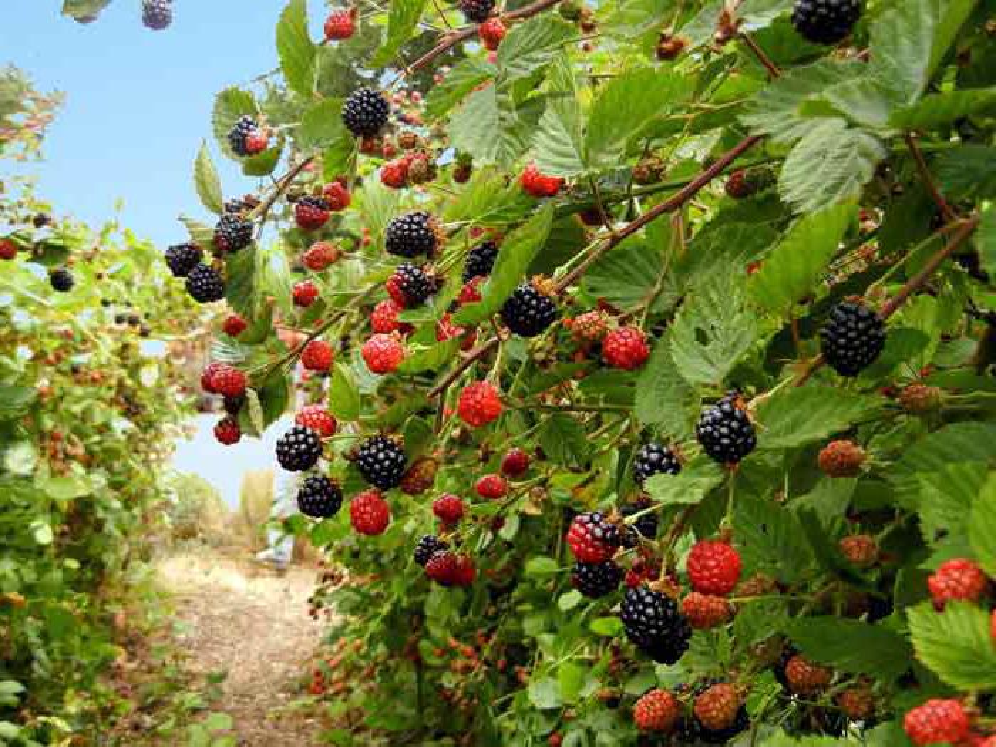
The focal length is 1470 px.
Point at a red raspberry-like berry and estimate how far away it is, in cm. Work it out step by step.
Pixel: (936, 723)
Edge pixels: (902, 726), (969, 720)
Apparent span = sqrt((969 - 902)^2 + (726 - 720)^2) = 67 px
Physical span: about 1.8 cm
Depth = focal length * physical span / apparent span = 1470 * 1.8 / 67 = 39.5 cm
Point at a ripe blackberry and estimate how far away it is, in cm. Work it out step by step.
Pixel: (851, 337)
Edge pixels: (844, 374), (860, 303)
Apparent span = sqrt((860 - 844)^2 + (374 - 303)^2) = 73 px
Physical span: about 2.5 cm
Depth = focal length * physical span / apparent span = 1470 * 2.5 / 73 = 50.3 cm
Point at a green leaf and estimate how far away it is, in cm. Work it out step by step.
Pixel: (851, 645)
Edge pixels: (786, 629), (908, 659)
Apparent span = sqrt((908 - 786)^2 + (659 - 629)^2) = 126 px
Physical span: about 4.4 cm
Depth = focal length * physical span / apparent span = 1470 * 4.4 / 126 = 51.3 cm
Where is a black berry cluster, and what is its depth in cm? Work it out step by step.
Pixel: (655, 625)
Edge pixels: (628, 589), (680, 656)
Apparent span = sqrt((680 - 628)^2 + (656 - 589)^2) = 85 px
Physical span: about 3.0 cm
Depth = focal length * physical span / apparent span = 1470 * 3.0 / 85 = 51.9 cm
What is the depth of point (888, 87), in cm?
47.2
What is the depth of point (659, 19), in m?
0.599
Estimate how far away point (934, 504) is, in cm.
44.7
